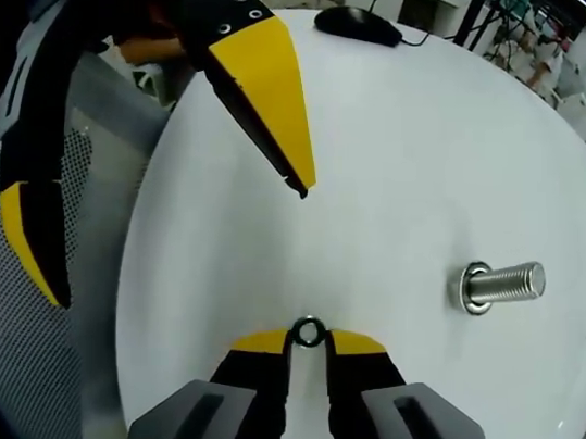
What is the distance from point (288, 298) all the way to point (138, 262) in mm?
108

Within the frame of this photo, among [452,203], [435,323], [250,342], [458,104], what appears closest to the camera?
[250,342]

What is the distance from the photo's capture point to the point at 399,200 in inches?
5.58

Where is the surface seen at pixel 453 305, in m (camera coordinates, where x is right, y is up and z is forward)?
(0.106, -0.056, 0.117)

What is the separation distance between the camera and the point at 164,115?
0.573ft

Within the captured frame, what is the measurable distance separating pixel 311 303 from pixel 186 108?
19.2cm

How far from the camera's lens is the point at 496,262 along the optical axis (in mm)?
124

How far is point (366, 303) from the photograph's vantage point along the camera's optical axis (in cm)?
12.2

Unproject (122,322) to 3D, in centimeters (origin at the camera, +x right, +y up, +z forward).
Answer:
(-12.4, -7.2, 12.0)

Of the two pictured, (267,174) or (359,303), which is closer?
(359,303)

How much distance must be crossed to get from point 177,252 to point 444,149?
216 millimetres

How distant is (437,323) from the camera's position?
11.5 cm

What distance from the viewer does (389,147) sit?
0.155 metres

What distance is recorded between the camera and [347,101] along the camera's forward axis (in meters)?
0.171

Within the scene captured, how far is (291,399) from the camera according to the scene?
0.105 meters

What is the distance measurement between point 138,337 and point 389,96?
0.279m

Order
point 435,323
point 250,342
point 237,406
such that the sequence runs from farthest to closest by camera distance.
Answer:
1. point 435,323
2. point 250,342
3. point 237,406

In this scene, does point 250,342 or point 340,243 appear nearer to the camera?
point 250,342

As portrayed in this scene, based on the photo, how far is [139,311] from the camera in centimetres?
12.3

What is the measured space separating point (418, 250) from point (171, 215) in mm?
165

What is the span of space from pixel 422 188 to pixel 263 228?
0.369ft

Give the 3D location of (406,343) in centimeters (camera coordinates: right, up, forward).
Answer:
(6.8, -7.5, 11.2)

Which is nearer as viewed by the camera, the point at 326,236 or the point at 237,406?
the point at 237,406
